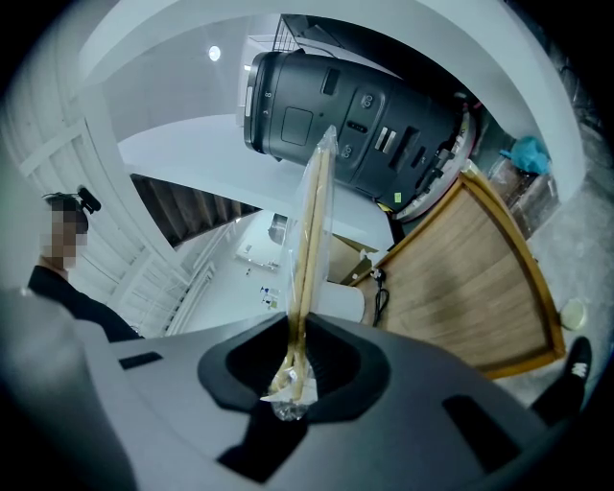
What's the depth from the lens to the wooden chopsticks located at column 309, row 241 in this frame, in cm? Seen from the camera, the wooden chopsticks located at column 309, row 241 lies at a depth of 11 cm.
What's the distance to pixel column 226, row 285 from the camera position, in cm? From where the picture was taken, pixel column 226, row 285 is about 302 cm away.
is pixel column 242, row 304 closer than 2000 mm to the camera no
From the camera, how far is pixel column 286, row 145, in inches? In this image, the depth of pixel column 286, row 145 is roughly 24 in.
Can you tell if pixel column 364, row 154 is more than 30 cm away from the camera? yes
